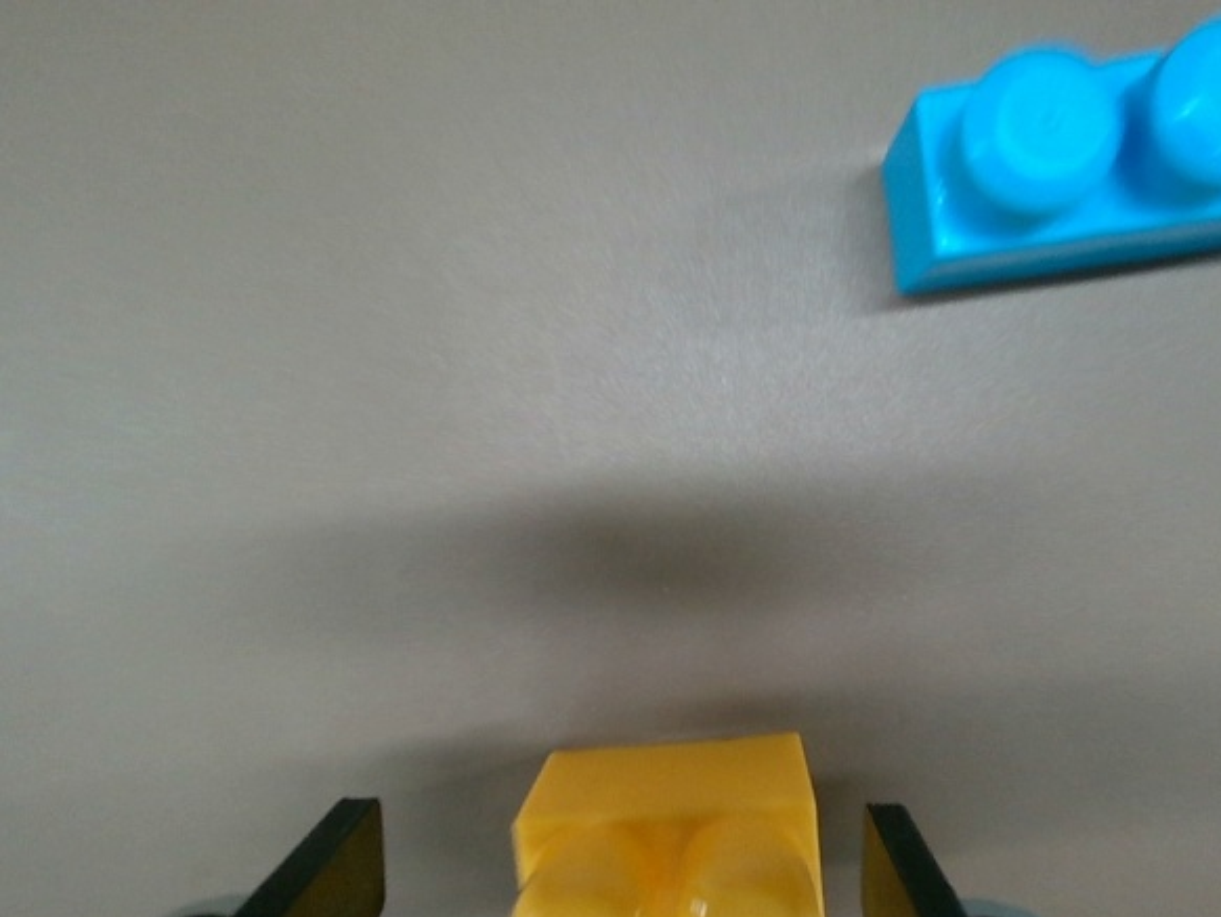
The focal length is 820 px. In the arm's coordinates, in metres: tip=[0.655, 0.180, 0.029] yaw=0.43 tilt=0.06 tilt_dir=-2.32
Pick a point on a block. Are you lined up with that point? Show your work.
Block: at (674, 861)
Where the gripper would land: (626, 820)
Offset right in the image ≈ 0.010 m
Offset up in the image ≈ -0.008 m
Image right, in the arm's axes = (cos(yaw), sin(yaw)) = (cos(0.43), sin(0.43)) = (0.909, 0.417)
Image up, in the arm's axes = (-sin(yaw), cos(yaw)) = (-0.417, 0.909)
Move = offset right · image right + offset up · image up = 0.010 · (0.909, 0.417) + (-0.008) · (-0.417, 0.909) = (0.012, -0.003) m
New position = tip + move = (0.655, 0.180) + (0.012, -0.003) = (0.667, 0.177) m
Length of the move = √(0.012² + (-0.003)²) = 0.012 m
Lined up (within 0.02 m)? 0.012 < 0.02, so yes
